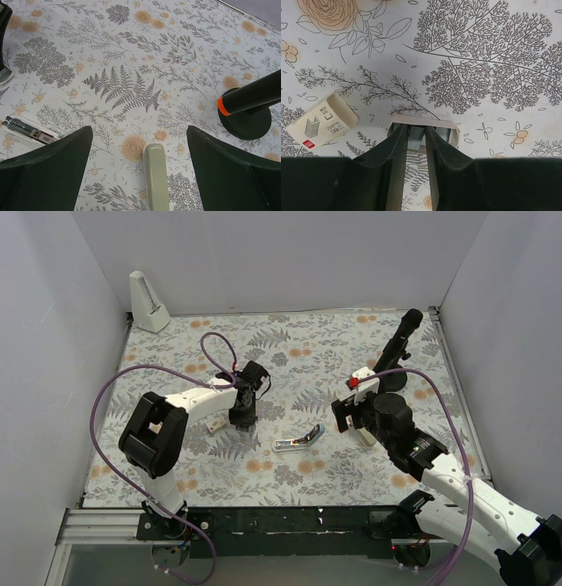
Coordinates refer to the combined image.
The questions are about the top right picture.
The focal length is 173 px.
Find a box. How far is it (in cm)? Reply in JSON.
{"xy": [320, 121], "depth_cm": 13.7}
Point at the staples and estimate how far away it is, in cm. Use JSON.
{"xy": [417, 139], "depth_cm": 16.4}
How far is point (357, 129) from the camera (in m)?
0.164
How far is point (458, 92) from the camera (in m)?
0.139
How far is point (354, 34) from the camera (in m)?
0.120
